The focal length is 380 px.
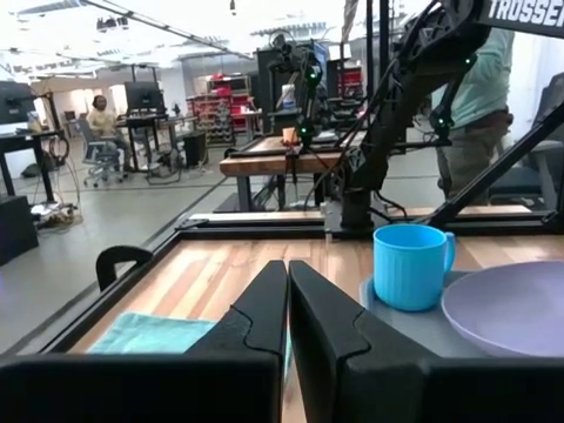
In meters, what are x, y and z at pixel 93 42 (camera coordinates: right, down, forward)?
(-2.705, -2.417, 5.257)

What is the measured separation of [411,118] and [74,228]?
4258mm

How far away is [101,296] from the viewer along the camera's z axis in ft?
1.806

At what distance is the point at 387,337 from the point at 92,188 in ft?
19.556

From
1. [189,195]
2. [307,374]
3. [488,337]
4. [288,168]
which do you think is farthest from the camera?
[189,195]

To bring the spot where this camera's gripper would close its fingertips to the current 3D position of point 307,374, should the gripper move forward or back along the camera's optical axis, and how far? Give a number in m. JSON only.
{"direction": "back", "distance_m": 0.028}

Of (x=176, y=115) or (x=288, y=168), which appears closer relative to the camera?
(x=288, y=168)

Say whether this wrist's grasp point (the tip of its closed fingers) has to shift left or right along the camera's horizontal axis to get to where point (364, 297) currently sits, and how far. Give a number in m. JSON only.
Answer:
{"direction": "right", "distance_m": 0.104}

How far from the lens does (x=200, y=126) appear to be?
5685 millimetres

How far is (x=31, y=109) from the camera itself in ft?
12.790

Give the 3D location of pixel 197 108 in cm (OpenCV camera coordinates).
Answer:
(-125.8, -152.8, 559.2)

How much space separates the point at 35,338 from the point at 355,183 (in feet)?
7.288

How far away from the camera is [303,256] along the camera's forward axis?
695mm

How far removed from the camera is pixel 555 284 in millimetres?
507

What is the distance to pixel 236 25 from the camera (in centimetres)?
528.8

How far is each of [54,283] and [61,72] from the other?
3.764 metres

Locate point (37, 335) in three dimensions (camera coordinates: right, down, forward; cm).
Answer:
(-143.8, 72.7, 211.5)

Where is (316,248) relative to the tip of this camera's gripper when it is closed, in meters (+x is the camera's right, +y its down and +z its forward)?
(0.061, 0.050, 0.619)

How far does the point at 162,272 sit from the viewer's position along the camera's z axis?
0.663 m

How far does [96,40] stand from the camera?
5.260 m

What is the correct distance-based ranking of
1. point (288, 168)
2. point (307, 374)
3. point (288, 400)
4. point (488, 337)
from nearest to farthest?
point (307, 374), point (288, 400), point (488, 337), point (288, 168)

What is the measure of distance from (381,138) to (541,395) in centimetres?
61.7

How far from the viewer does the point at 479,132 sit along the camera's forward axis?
192.9 cm

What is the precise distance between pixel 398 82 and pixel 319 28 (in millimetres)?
5162

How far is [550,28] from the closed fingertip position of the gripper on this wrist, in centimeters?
36.6

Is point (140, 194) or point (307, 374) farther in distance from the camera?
point (140, 194)

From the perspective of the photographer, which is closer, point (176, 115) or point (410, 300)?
point (410, 300)
